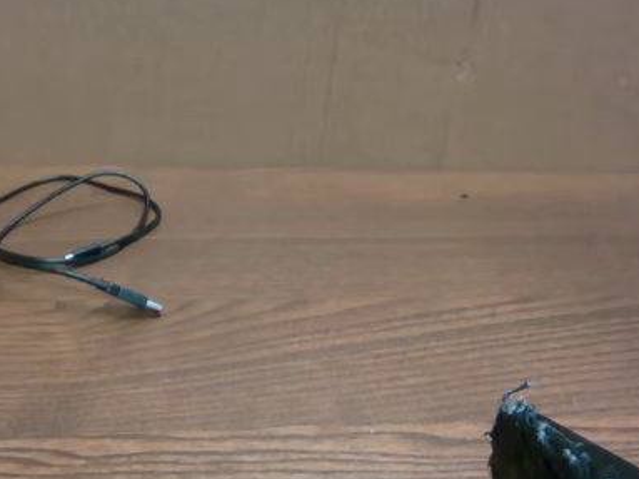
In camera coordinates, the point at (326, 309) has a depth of 40.7cm.
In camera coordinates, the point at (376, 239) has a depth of 50.9cm.
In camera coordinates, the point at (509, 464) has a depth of 9.6cm.
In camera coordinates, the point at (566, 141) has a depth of 69.8cm.
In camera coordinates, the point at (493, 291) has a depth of 45.8cm.
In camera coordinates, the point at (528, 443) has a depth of 9.1cm.
